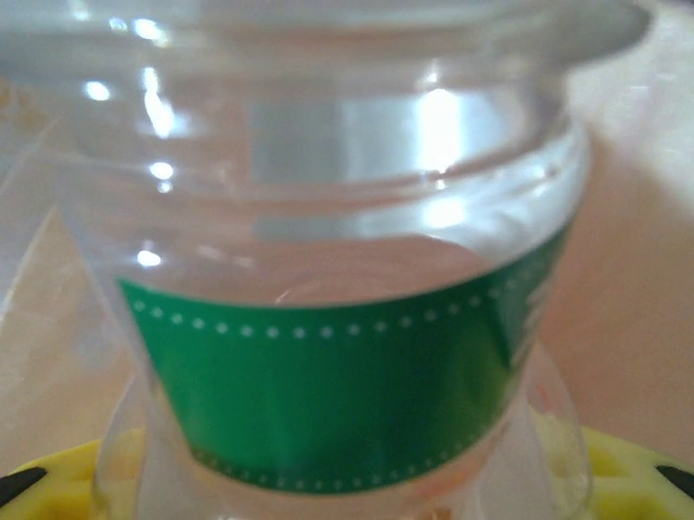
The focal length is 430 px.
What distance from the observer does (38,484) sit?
6.1cm

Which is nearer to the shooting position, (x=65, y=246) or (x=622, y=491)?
(x=622, y=491)

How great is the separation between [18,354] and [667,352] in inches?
9.67

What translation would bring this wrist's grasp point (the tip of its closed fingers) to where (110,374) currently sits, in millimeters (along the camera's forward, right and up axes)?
(82, -97, -12)

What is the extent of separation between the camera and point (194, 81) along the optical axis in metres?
0.214

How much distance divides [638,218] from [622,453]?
0.133 m

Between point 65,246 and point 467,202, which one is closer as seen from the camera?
point 65,246

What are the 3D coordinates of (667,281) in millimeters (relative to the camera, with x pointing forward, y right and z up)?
(164, 126, -8)

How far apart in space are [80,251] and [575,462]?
0.586 ft

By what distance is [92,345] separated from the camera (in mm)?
172

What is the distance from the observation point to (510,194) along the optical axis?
0.213m

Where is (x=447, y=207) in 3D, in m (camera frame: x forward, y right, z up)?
(0.212, 0.053, 0.027)

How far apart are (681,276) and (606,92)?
0.244 ft

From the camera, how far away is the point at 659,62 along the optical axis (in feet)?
0.430

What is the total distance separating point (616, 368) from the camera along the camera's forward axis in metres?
0.186

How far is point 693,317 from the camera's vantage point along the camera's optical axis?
0.521ft

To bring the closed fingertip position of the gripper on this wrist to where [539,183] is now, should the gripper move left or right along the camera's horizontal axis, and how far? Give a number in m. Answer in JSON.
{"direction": "right", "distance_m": 0.096}

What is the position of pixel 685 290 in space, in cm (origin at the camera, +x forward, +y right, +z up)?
(15.8, 12.9, -1.1)

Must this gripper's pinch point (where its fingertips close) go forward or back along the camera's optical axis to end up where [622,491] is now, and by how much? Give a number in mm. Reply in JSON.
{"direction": "back", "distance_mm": 38}

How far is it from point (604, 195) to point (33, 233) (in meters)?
0.223

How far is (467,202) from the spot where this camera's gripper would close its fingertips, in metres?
0.150

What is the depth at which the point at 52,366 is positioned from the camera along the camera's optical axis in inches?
6.23

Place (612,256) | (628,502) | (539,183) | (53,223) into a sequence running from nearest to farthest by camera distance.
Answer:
1. (628,502)
2. (53,223)
3. (612,256)
4. (539,183)

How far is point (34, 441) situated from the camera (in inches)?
5.81

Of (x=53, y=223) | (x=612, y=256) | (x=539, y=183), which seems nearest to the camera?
(x=53, y=223)

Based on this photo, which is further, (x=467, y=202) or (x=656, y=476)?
(x=467, y=202)

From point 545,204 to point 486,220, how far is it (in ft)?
0.095
